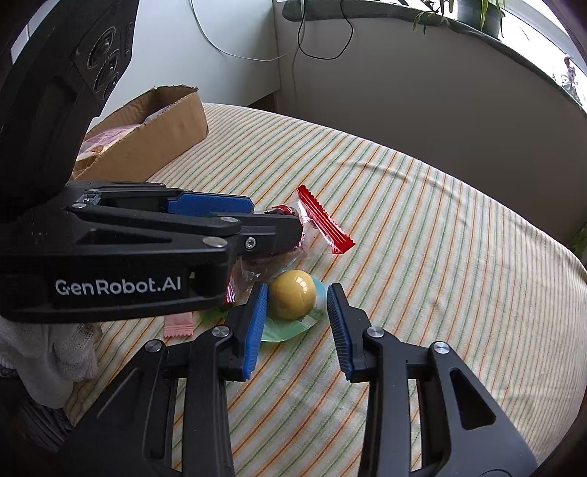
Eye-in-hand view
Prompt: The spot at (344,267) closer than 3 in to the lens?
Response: No.

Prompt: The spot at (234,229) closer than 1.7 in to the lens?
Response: No.

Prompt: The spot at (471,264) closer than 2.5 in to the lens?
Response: No.

